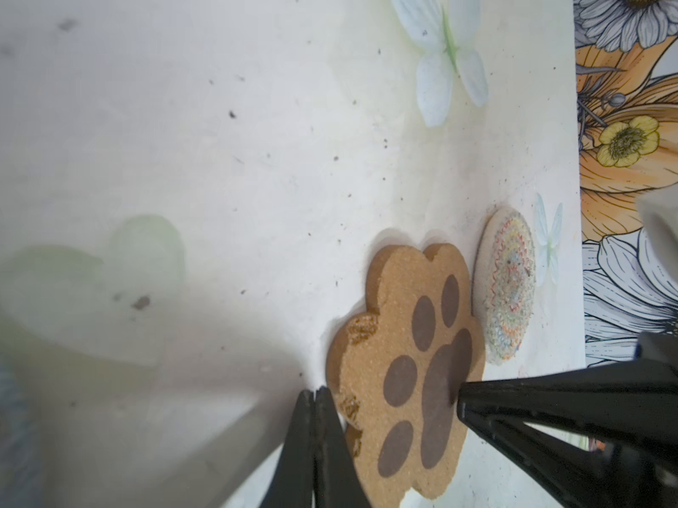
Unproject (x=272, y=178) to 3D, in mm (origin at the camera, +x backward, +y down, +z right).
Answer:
(-86, -22, -21)

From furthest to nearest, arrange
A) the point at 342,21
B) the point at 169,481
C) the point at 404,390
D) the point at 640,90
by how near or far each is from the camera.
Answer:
the point at 640,90 → the point at 404,390 → the point at 342,21 → the point at 169,481

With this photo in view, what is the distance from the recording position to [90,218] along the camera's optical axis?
0.056 m

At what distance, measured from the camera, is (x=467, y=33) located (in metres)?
0.173

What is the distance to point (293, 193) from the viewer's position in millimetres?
91

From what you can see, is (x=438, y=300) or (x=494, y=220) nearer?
(x=438, y=300)

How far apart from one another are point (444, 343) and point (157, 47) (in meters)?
0.158

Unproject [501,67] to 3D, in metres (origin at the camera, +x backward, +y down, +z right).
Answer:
(-0.210, -0.124, 0.115)

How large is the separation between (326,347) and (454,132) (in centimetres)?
13.3

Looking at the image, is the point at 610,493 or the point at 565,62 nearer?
the point at 610,493

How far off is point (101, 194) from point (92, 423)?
46mm

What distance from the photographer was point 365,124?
11.4 centimetres

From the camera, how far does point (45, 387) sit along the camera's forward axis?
0.052 m

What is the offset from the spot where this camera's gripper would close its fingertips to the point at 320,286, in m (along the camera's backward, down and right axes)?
(-0.006, -0.037, 0.002)

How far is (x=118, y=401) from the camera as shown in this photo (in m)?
0.061

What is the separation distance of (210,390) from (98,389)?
0.025 metres

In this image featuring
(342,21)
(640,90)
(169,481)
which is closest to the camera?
(169,481)

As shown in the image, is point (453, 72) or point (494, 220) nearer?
point (453, 72)

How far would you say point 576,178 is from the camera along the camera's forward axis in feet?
1.290

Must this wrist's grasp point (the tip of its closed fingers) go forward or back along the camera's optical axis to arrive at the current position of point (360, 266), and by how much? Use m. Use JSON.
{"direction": "forward", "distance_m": 0.020}

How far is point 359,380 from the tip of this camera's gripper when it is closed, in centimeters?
2.1

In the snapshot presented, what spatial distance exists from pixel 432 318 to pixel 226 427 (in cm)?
10.1

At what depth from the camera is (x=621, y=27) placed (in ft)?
1.270

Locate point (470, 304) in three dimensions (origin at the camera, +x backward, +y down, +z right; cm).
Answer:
(-18.5, 2.9, 8.0)

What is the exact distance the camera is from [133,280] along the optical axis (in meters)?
0.062

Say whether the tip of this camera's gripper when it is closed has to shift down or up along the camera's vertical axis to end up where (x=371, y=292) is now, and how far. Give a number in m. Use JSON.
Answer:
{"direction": "up", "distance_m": 0.034}

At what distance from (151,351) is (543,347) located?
358 mm
